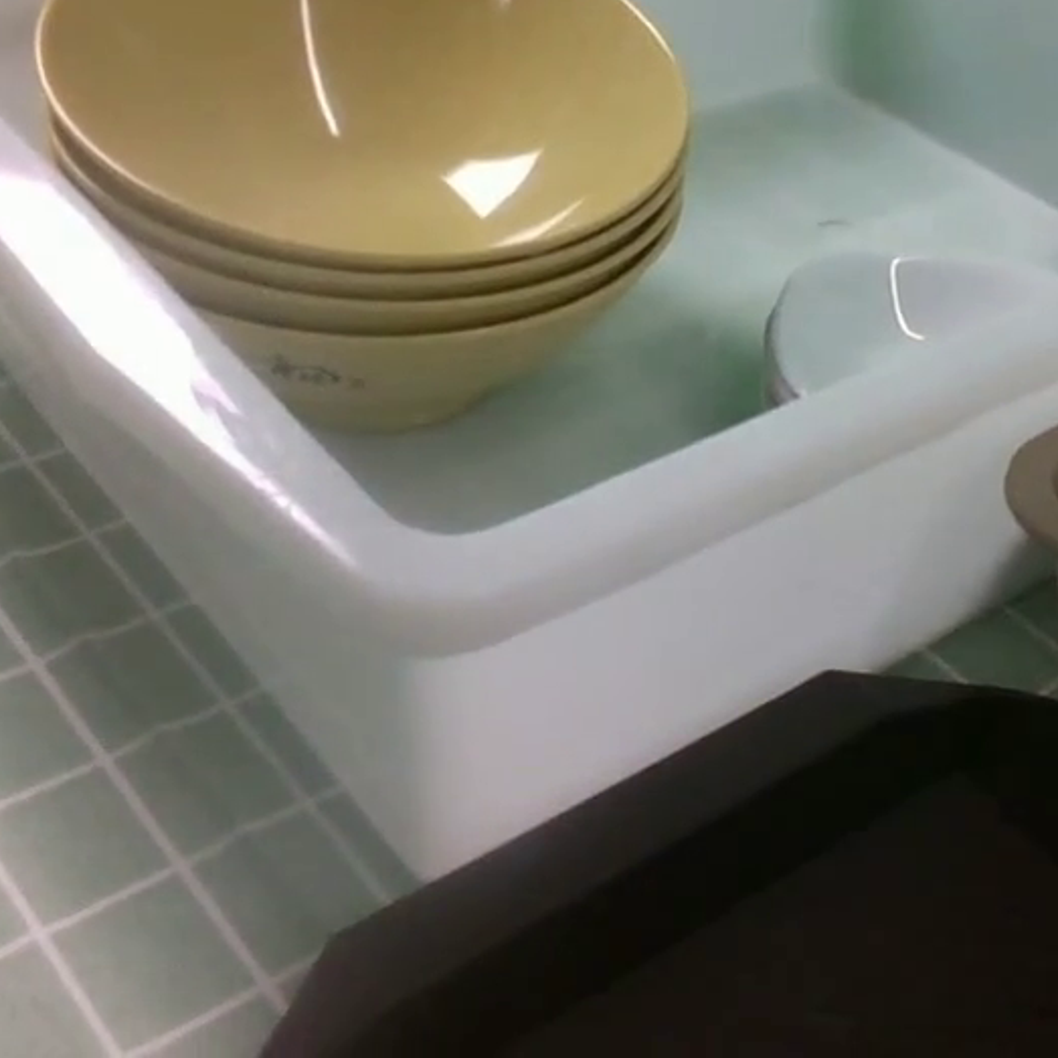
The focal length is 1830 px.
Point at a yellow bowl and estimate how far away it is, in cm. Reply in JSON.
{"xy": [365, 90], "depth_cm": 71.3}
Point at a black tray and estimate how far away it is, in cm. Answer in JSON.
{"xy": [905, 872], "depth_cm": 52.8}
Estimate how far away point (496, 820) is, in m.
0.500
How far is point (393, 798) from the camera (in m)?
0.497
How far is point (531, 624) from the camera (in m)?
0.411
